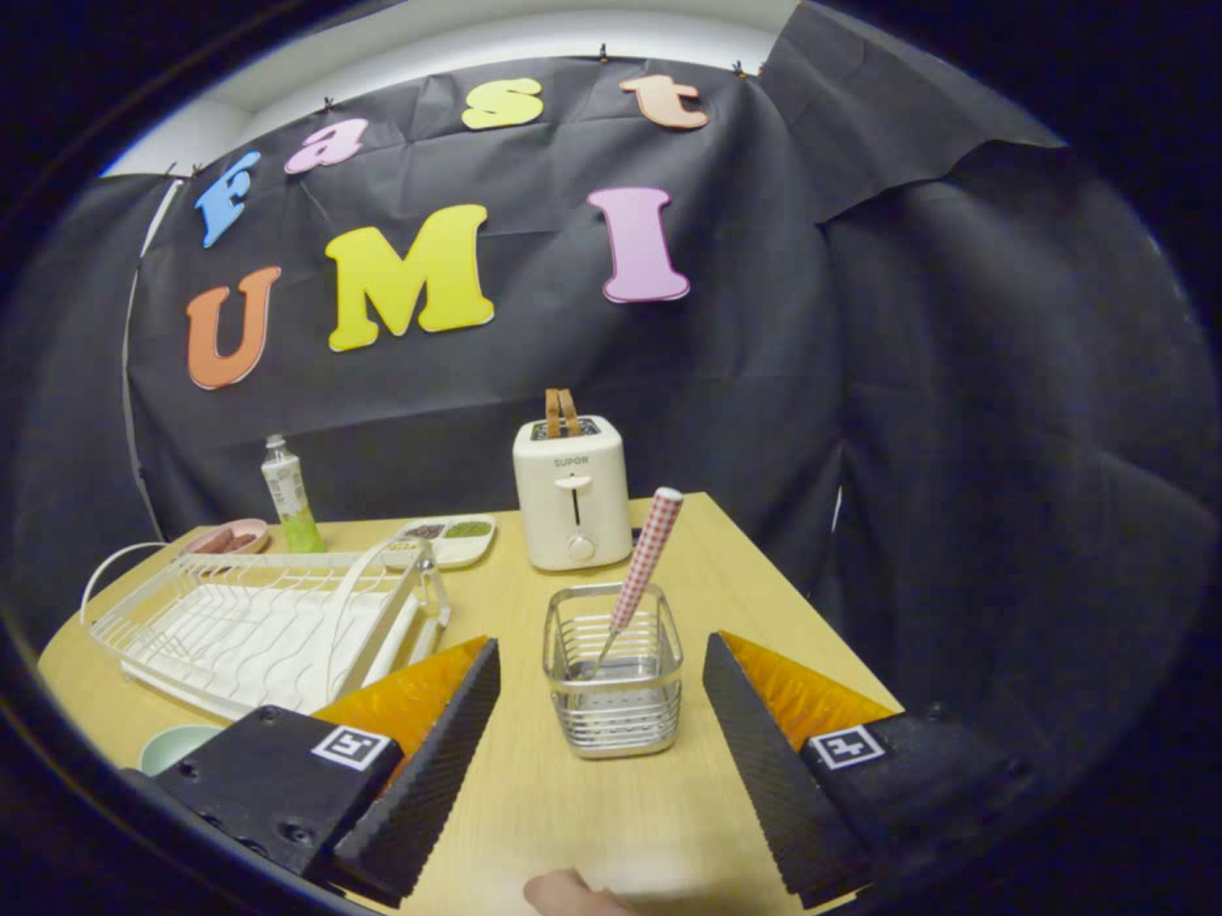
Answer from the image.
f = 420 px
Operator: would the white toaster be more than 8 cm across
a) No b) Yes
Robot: b)
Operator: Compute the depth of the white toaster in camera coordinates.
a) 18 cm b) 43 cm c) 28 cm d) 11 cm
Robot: b)
